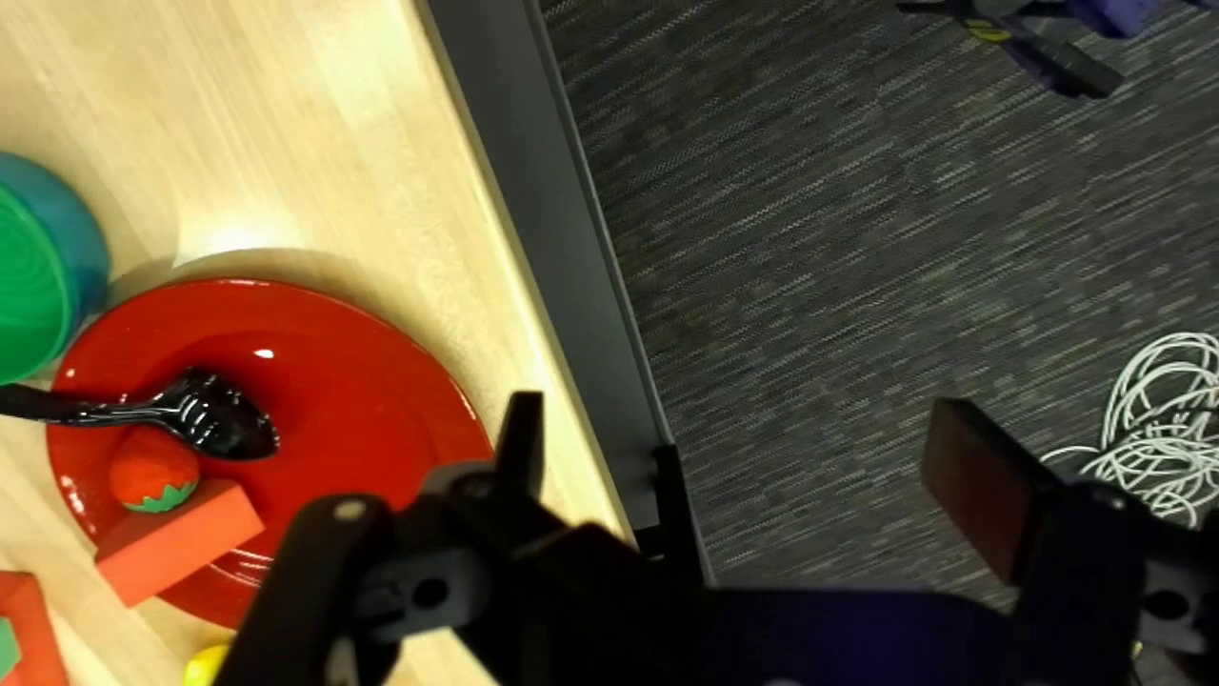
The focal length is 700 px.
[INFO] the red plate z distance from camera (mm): 400
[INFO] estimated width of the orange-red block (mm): 38
